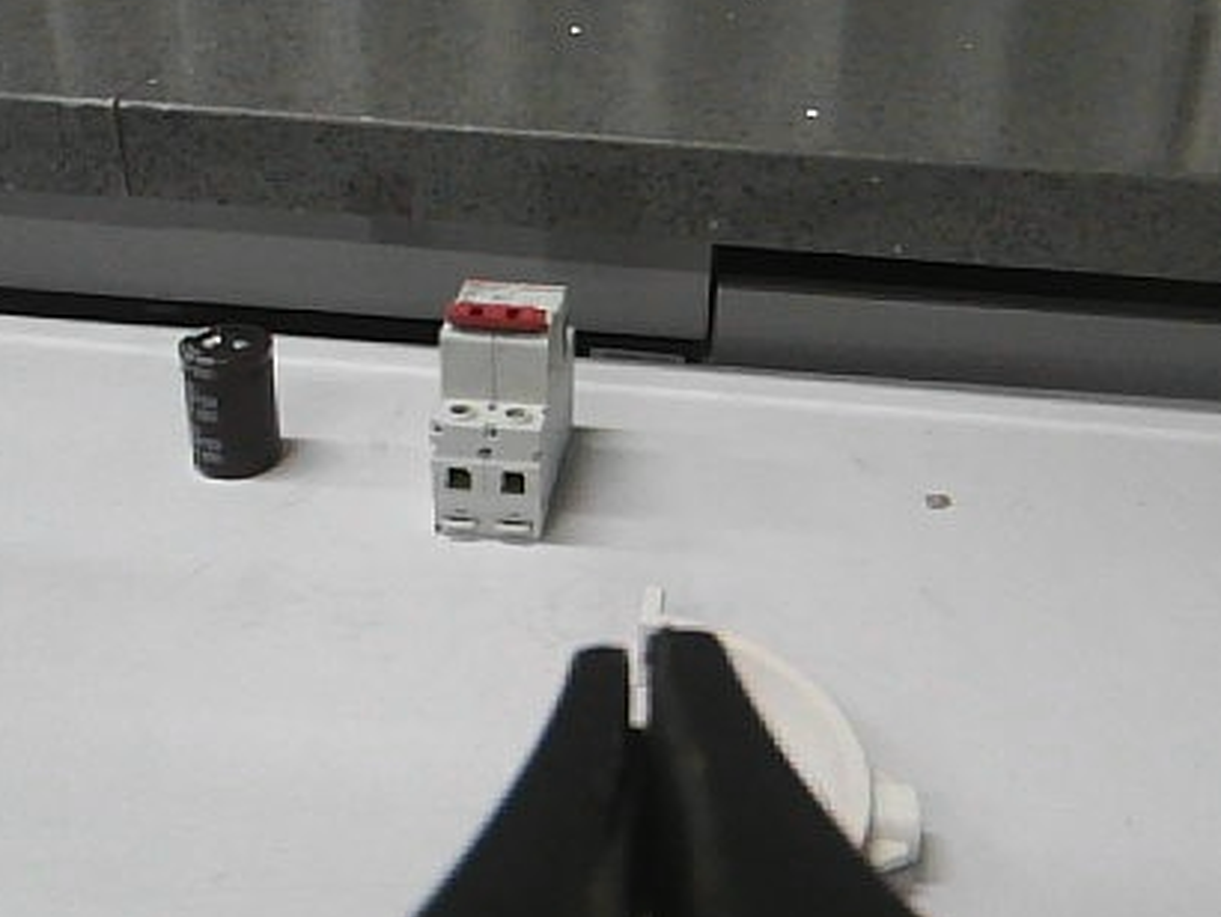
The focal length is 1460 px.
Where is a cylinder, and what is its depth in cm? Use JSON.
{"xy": [233, 355], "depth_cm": 49.2}
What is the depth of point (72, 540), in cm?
47.4
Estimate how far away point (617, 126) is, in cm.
57.1
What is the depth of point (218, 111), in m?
0.57
